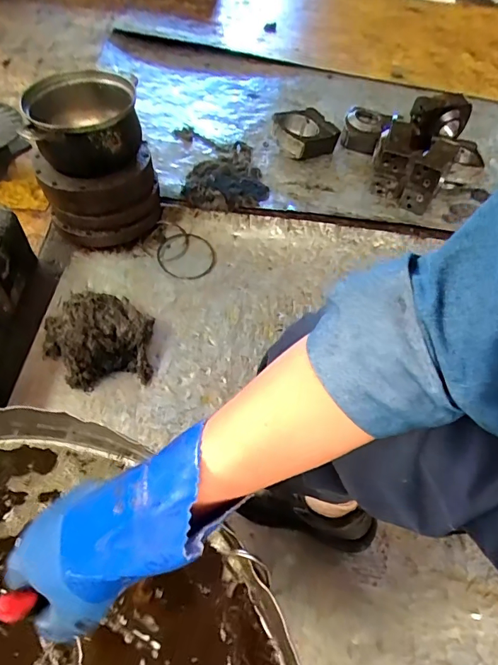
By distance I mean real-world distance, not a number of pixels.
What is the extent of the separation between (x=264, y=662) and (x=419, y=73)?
131.7cm

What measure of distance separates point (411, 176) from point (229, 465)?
97.7 cm

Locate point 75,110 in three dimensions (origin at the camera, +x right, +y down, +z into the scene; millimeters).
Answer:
(-382, -490, 1004)

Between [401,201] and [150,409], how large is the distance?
753mm

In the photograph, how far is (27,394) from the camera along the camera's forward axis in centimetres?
81.9

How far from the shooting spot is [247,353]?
0.901 m

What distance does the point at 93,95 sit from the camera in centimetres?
97.5

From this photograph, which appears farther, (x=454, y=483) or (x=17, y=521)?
(x=17, y=521)

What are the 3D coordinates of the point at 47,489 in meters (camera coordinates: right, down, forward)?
(-0.209, 0.162, 0.471)

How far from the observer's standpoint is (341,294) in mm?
288

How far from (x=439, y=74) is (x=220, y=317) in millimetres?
874

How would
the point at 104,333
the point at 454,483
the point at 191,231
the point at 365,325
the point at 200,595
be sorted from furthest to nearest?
the point at 191,231 > the point at 104,333 > the point at 200,595 > the point at 454,483 > the point at 365,325

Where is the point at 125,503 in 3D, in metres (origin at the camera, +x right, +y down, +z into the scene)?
(-0.080, 0.111, 0.295)

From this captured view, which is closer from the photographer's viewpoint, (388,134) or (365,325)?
(365,325)

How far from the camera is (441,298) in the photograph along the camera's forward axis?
25.1cm

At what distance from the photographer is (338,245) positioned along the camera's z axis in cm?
100.8

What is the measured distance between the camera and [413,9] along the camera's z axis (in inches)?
51.73

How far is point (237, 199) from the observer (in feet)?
3.510

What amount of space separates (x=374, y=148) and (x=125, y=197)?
619 millimetres

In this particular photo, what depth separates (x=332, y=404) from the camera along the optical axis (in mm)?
286

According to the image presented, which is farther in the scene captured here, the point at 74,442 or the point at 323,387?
the point at 74,442

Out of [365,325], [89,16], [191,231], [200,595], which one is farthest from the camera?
[89,16]

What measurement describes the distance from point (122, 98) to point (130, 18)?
3.465ft
